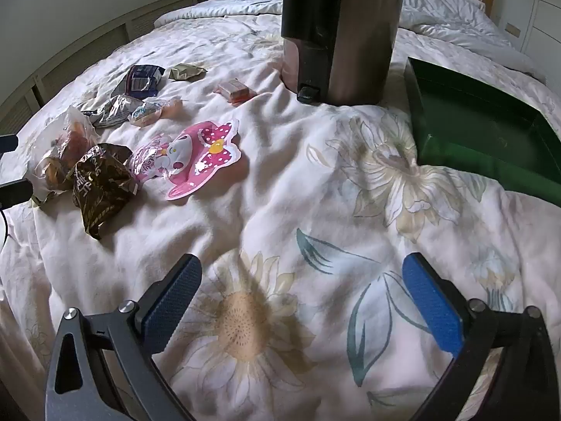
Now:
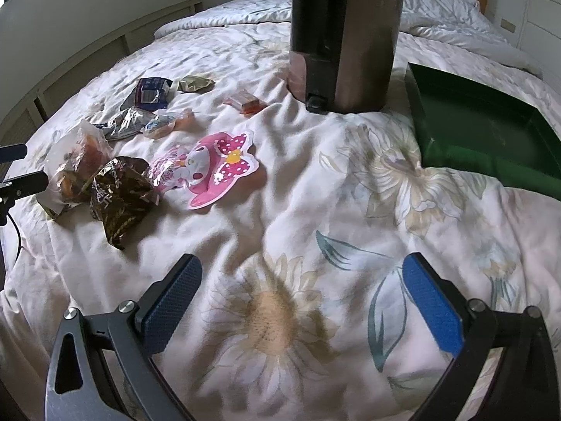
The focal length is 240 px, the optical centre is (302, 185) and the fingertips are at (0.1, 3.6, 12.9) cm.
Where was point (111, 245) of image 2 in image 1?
[89, 234]
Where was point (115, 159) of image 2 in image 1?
[97, 146]
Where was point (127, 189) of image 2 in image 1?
[106, 177]
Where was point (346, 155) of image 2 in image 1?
[335, 148]
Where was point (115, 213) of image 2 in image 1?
[94, 201]
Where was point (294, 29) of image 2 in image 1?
[285, 15]
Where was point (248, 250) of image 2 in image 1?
[223, 247]
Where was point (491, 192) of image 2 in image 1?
[491, 195]
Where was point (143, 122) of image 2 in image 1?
[130, 109]
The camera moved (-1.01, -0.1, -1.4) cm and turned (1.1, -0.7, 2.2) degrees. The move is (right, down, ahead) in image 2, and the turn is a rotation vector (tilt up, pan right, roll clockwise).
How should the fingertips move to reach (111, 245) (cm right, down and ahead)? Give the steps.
In image 1: (89, 234)
Lens distortion: too large to triangulate
Depth by eye: about 14.7 cm
Right of the camera: about -15.8 cm
Down from the camera: about 4.9 cm
From the fingertips = (right, down, depth) - fingertips = (-15.8, 4.9, 14.7) - (0.1, 3.6, 12.9) = (-15.9, 1.3, 1.8) cm
Would the fingertips close on that exact spot? no
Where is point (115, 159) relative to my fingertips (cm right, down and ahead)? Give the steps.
In image 1: (97, 146)
Lens distortion: too large to triangulate
Depth by eye: about 16.6 cm
Right of the camera: about -16.8 cm
Down from the camera: about -2.3 cm
From the fingertips = (right, down, depth) - fingertips = (-16.8, -2.3, 16.6) - (0.1, 3.6, 12.9) = (-16.9, -5.9, 3.7) cm
Would the fingertips close on that exact spot? no
